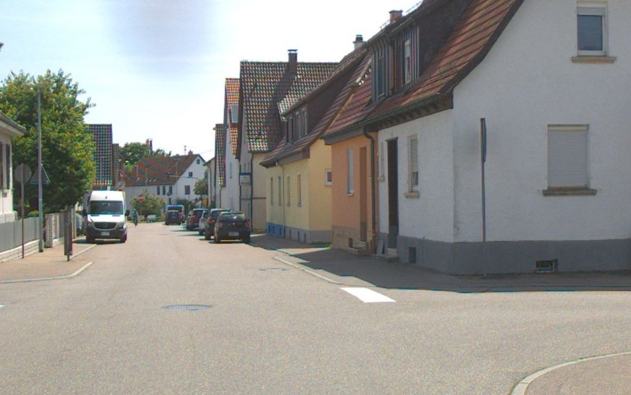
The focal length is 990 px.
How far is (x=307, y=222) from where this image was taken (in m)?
42.0

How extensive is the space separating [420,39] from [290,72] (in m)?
42.9

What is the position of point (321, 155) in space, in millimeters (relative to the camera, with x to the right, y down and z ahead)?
(280, -1665, 41393)

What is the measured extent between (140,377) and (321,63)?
201ft

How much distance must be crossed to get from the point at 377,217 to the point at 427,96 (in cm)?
707

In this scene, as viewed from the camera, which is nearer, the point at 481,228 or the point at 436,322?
the point at 436,322

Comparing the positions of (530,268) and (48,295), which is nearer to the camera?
(48,295)

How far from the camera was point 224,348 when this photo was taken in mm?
10968

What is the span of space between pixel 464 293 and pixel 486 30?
746 cm

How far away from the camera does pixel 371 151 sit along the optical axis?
29344mm

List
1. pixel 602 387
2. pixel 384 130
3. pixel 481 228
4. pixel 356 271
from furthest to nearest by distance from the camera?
pixel 384 130
pixel 356 271
pixel 481 228
pixel 602 387

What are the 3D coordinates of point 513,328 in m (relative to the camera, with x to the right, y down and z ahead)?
(2.54, 1.59, 12.55)

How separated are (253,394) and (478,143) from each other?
13966 mm

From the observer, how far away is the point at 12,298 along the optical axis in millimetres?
17242

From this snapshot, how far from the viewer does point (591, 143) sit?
21.9m

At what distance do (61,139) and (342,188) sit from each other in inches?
813

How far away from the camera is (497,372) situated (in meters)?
9.59

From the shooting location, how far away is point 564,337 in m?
11.8

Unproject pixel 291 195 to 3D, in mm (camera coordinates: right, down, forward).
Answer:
(-1174, -82, 47823)

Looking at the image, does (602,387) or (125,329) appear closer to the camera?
(602,387)

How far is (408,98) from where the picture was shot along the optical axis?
2471 centimetres

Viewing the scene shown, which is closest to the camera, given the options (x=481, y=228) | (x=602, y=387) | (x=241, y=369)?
(x=602, y=387)

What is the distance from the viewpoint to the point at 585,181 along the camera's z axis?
21918mm
